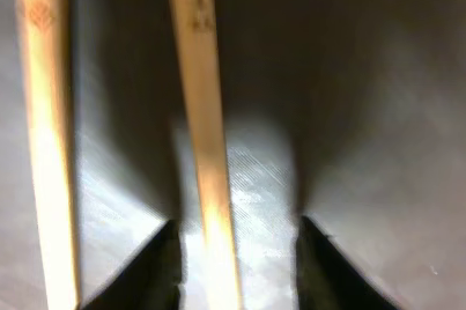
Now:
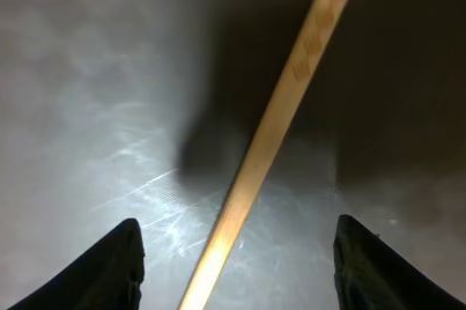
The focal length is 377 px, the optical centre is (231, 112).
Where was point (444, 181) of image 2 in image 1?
[291, 95]
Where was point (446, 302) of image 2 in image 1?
on the gripper
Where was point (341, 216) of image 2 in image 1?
on the gripper
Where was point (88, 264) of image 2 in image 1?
on the gripper
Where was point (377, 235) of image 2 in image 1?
on the gripper
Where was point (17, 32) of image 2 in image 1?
out of view
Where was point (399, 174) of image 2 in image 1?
[235, 101]
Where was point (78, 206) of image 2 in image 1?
out of view
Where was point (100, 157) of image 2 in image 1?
out of view
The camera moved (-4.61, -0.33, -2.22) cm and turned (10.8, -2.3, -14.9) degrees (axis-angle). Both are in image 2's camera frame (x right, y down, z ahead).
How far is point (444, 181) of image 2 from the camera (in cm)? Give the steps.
In image 1: (291, 95)
Lens distortion: small
Corrected for the turn = (291, 95) rotated by (-10.8, 2.3, 14.9) degrees = (300, 184)
Parallax in x = 300 − 444 = -144 px
Pixels from centre = 300 − 231 = 69 px
Depth = (focal length × move right − pixels from centre × move ahead) ÷ parallax = (377 × (-4.61) − 69 × (-2.22)) ÷ (-144) = (-1737.97 − (-153.18)) ÷ (-144) = -1584.79 ÷ (-144) = 11.0 cm
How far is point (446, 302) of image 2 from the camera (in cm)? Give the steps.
In image 1: it moves with the camera, so can't triangulate
Depth ≈ 5.9 cm
